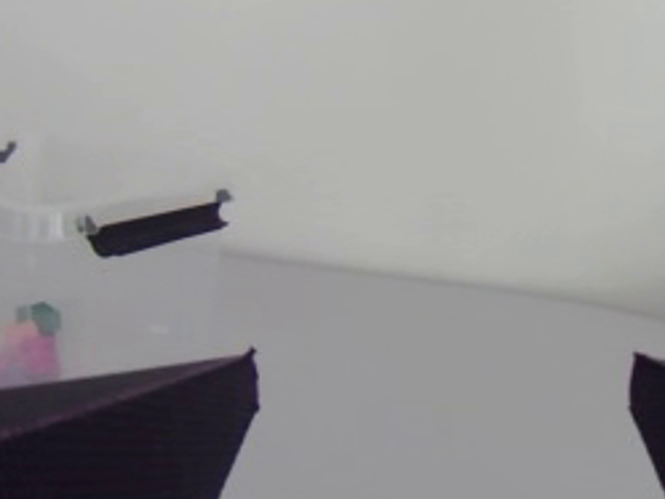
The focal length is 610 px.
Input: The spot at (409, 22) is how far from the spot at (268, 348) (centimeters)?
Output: 43.4 cm
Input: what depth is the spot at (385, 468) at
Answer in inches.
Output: 15.6 in
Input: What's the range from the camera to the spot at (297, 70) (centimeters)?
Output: 75.8 cm
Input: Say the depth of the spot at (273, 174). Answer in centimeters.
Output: 80.1 cm
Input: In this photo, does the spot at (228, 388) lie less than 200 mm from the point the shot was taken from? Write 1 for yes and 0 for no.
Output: 1
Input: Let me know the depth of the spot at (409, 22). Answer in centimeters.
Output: 71.9 cm
